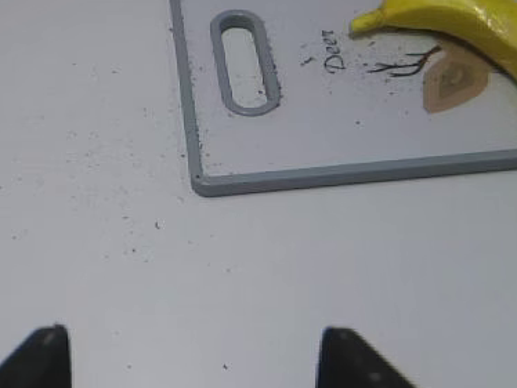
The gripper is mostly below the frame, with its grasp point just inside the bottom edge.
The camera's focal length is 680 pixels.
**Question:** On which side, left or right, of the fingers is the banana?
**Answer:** Right

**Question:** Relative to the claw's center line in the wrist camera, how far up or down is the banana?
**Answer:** Up: 27 millimetres

